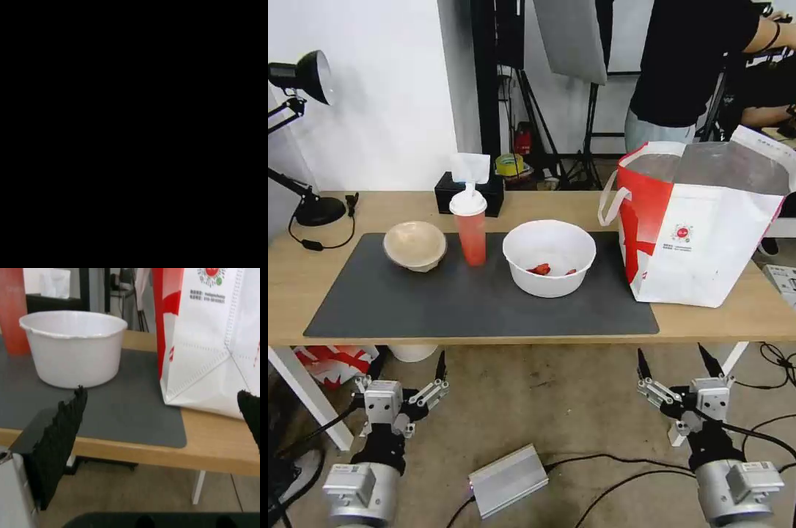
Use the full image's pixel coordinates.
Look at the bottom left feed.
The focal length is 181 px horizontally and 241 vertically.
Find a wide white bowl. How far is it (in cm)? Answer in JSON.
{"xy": [74, 346], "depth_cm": 33.4}
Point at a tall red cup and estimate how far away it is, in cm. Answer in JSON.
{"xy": [6, 305], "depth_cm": 44.3}
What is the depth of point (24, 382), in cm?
39.2
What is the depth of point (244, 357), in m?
0.312
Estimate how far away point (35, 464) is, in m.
0.071
